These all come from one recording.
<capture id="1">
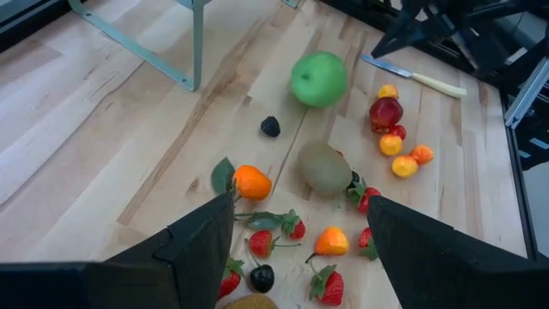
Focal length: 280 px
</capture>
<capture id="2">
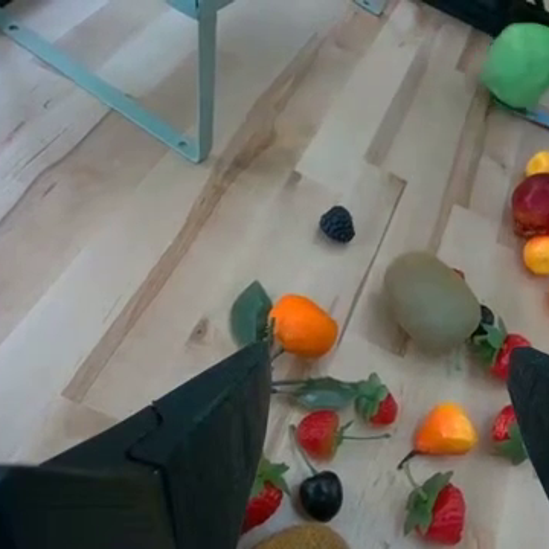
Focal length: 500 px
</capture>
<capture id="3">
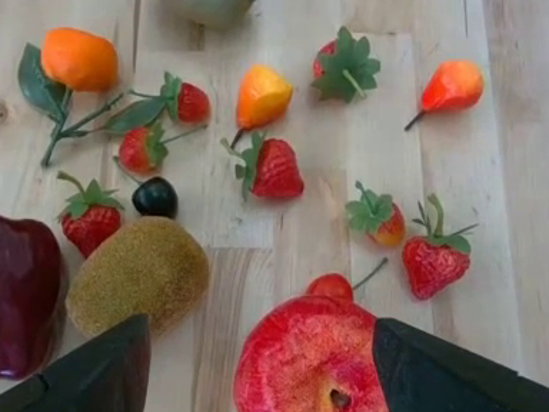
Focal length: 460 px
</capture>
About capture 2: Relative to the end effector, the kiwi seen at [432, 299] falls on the right.
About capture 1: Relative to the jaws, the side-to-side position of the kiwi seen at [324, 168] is 4cm to the right.
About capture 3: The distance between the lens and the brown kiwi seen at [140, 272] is 21cm.
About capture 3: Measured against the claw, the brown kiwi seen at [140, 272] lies left.
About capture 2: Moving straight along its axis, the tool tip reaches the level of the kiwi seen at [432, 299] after 20cm.
